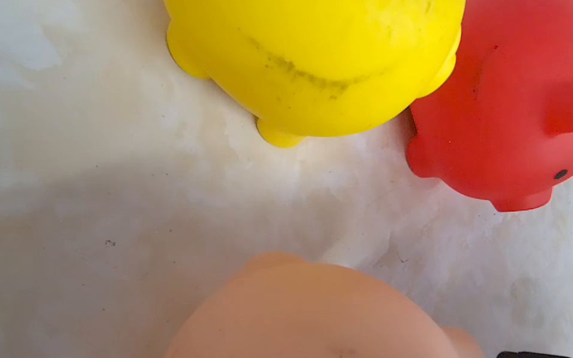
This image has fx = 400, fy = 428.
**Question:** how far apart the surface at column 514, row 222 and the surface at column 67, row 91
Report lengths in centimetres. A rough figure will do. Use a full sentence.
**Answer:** The surface at column 67, row 91 lies at a distance from the surface at column 514, row 222 of about 34 centimetres.

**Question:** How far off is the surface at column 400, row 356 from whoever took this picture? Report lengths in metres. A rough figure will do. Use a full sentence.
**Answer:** Seen from the camera, the surface at column 400, row 356 lies at a depth of 0.09 metres.

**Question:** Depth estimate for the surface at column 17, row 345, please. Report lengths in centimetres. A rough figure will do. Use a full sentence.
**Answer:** Relative to the camera, the surface at column 17, row 345 sits at a depth of 13 centimetres.

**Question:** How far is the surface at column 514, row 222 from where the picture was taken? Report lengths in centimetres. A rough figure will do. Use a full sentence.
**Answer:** Measured from the camera, the surface at column 514, row 222 is 34 centimetres away.

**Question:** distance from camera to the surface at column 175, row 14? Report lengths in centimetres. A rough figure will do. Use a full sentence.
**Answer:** From the viewpoint of this photo, the surface at column 175, row 14 is 14 centimetres away.

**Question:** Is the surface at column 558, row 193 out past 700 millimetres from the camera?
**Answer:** no

